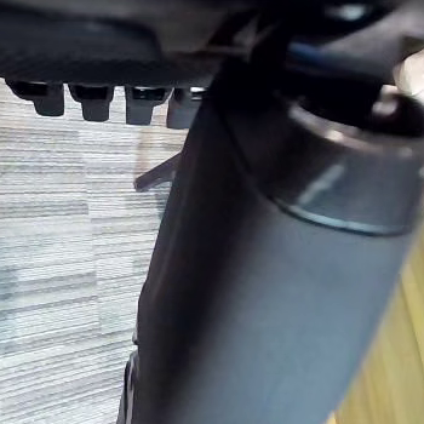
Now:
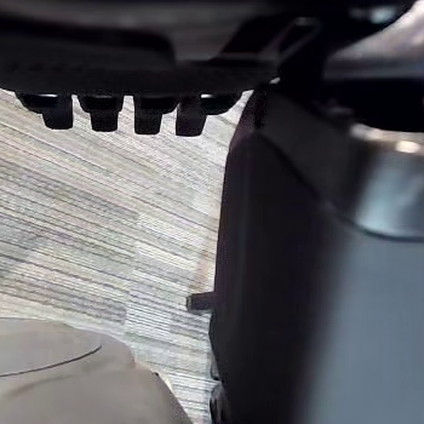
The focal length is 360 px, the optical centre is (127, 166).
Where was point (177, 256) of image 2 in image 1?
[121, 153]
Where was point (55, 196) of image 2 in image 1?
[7, 140]
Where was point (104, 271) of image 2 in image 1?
[64, 182]
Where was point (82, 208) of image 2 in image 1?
[32, 142]
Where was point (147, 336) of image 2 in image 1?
[111, 216]
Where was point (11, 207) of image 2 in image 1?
out of view
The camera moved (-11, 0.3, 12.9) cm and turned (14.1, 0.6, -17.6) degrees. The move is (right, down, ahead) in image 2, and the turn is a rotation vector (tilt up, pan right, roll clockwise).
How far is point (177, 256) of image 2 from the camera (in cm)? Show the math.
In image 1: (121, 153)
Lens distortion: small
Without the rotation = (121, 153) rotated by (-14.1, -0.6, 17.6) degrees = (108, 239)
Disparity in x = 108 - 177 = -69 px
Pixels from centre = 108 - 127 = -19 px
Depth = (focal length · move right - pixels from centre · move ahead) / disparity = (360 · (-11) - (-19) · 12.9) / (-69) = (-3960 - (-245.1)) / (-69) = -3714.9 / (-69) = 53.8 cm
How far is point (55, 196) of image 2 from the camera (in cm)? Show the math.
In image 1: (7, 140)
Lens distortion: small
Without the rotation = (7, 140) rotated by (-14.1, -0.6, 17.6) degrees = (3, 192)
Disparity in x = 3 - 55 = -52 px
Pixels from centre = 3 - 127 = -124 px
Depth = (focal length · move right - pixels from centre · move ahead) / disparity = (360 · (-11) - (-124) · 12.9) / (-52) = (-3960 - (-1599.6)) / (-52) = -2360.4 / (-52) = 45.4 cm
